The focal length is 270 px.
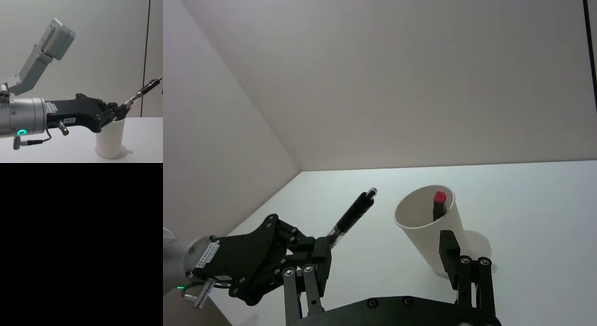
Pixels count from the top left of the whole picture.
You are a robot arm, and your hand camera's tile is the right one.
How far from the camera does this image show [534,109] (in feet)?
1.486

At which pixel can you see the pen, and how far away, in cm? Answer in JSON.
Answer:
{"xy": [354, 214], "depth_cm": 20.4}

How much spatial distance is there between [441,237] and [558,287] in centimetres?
25.8

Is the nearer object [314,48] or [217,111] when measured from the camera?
[314,48]

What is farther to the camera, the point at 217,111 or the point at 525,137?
the point at 217,111

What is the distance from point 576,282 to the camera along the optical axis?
31.0 centimetres

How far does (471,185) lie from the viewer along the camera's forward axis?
0.537 metres

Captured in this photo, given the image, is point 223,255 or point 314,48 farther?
point 314,48

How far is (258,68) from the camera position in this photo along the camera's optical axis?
79.5 cm

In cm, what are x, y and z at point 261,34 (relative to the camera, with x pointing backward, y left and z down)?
(-69.3, 30.5, -33.7)

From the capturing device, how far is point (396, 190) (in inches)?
25.32

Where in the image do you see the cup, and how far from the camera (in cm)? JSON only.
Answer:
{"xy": [427, 238], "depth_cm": 34.1}

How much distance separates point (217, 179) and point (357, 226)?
546 millimetres

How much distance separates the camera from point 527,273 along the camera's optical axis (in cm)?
34.4

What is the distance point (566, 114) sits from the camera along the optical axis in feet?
1.415

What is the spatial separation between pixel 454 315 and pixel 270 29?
74.5 cm

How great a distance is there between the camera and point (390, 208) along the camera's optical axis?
1.963ft

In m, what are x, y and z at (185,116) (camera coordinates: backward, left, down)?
(-0.791, 0.575, -0.140)

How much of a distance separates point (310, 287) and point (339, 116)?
635 millimetres
